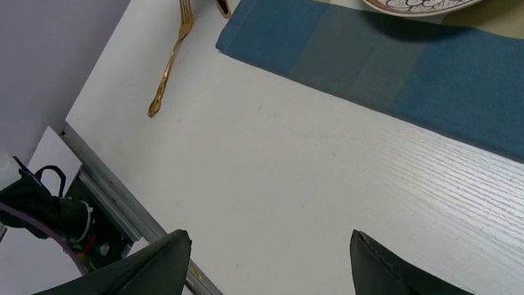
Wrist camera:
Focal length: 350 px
lateral correction for the placemat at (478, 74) = Right
the placemat forward offset from the gripper tips along the gripper's axis = 7.8 inches
